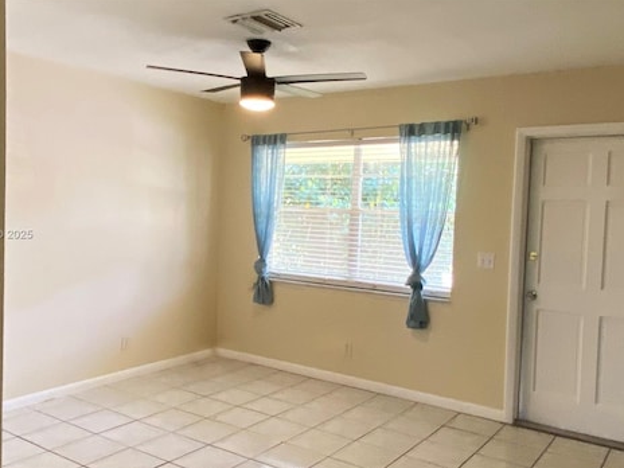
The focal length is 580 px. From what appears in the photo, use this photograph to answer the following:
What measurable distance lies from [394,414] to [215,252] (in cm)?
245

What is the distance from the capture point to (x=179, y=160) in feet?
17.5

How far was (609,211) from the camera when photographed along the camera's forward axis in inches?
156

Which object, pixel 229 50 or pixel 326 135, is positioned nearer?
pixel 229 50

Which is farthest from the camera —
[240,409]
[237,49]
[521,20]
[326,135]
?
[326,135]

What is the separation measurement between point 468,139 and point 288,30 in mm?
1797

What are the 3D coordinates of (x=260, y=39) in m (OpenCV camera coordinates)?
(-0.31, -1.15, 3.40)

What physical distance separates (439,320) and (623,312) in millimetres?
1263

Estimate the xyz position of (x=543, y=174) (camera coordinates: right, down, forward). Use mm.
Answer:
(1648, -426, 4175)

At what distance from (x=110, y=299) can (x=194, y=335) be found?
1.07 metres

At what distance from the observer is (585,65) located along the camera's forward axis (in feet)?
12.8

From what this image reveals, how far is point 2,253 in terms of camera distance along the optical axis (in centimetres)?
188

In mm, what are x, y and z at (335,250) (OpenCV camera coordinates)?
(207, 150, 5148)

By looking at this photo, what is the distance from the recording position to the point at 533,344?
168 inches

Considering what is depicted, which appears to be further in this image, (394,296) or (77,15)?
(394,296)

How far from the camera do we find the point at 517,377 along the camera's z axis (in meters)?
4.26

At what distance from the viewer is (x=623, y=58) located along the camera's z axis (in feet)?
12.2

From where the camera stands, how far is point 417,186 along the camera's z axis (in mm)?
4566

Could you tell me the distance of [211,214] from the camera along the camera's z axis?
18.8 ft

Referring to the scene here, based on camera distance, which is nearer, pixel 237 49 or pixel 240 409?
pixel 237 49

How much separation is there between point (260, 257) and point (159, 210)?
3.39 feet

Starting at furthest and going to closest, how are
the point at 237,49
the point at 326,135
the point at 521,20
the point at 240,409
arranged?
the point at 326,135
the point at 240,409
the point at 237,49
the point at 521,20

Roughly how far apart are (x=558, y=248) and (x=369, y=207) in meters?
1.53
